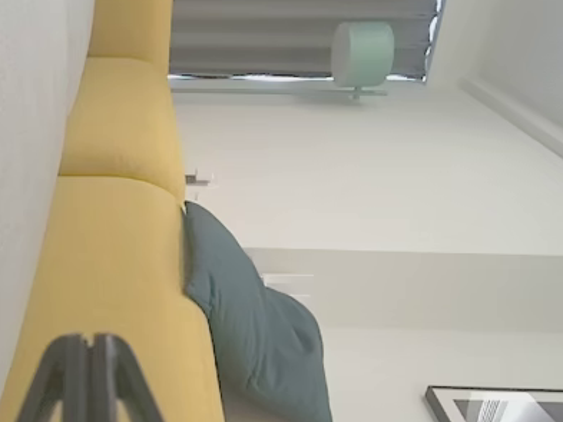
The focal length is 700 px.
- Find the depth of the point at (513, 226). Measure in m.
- It's 2.537 m away.
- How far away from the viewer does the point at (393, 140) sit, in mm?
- Maybe 3258 mm.
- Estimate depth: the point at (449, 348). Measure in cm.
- It's roughly 230.8 cm from the lens.
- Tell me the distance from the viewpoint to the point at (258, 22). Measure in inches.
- Around 152.8 in.
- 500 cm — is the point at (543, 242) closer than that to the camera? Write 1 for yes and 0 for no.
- 1
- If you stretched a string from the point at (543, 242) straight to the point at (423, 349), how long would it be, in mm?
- Looks like 520 mm.
